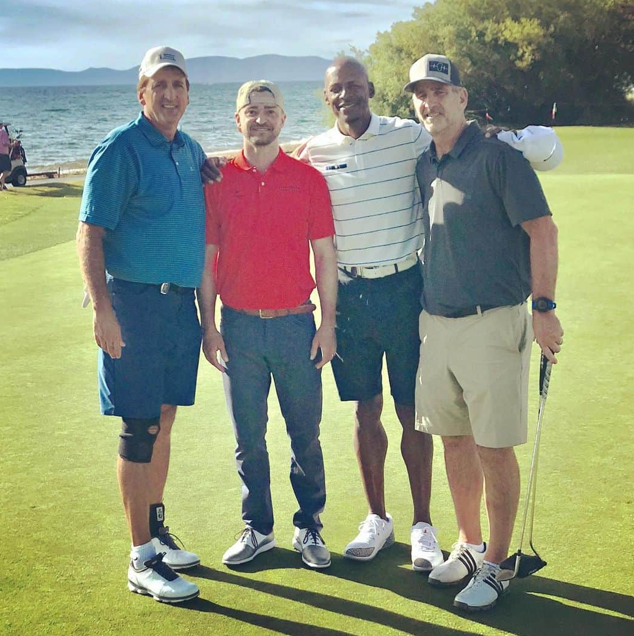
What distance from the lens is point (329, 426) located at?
14.3 feet

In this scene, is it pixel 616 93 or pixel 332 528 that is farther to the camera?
pixel 616 93

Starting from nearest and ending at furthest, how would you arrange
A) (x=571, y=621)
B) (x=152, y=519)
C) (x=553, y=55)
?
(x=571, y=621) < (x=152, y=519) < (x=553, y=55)

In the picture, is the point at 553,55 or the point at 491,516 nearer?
the point at 491,516

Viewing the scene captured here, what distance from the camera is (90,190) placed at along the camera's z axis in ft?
9.73

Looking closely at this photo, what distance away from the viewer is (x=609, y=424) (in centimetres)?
424

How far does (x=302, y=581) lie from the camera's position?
3.03m

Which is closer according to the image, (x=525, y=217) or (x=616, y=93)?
(x=525, y=217)

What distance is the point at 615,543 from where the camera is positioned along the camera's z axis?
10.2 feet

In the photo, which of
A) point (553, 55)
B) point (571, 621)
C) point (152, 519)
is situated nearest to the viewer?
point (571, 621)

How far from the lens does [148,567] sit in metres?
2.93

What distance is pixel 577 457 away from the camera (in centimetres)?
385

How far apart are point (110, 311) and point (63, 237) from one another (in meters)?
7.96

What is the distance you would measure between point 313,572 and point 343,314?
95 centimetres

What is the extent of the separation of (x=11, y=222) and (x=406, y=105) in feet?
86.1

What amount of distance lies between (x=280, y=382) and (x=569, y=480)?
49.7 inches

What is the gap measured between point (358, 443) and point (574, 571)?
922 millimetres

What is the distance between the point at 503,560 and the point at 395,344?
86cm

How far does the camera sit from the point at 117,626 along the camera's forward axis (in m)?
2.70

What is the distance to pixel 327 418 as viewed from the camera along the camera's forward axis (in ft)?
14.6

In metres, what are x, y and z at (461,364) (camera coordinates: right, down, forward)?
(0.48, 0.16, 3.00)

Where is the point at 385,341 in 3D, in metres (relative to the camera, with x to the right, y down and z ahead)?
(0.26, 0.09, 3.36)

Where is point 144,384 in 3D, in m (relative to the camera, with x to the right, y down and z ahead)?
(-0.59, 0.23, 3.06)
